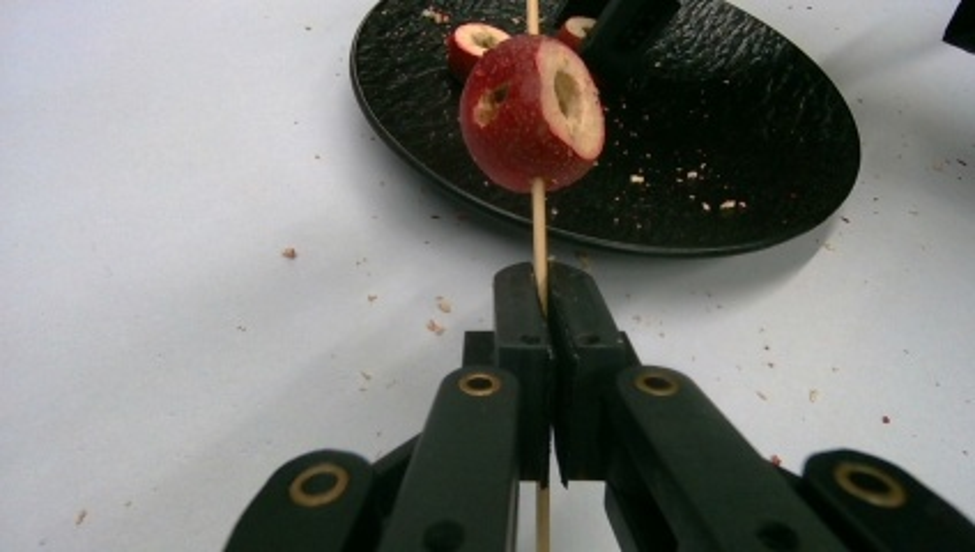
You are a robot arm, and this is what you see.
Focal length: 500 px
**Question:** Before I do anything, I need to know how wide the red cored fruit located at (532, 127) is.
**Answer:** 2.5 centimeters

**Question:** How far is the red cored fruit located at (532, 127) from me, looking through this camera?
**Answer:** 8.4 centimeters

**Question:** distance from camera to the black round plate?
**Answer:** 19.1 centimeters

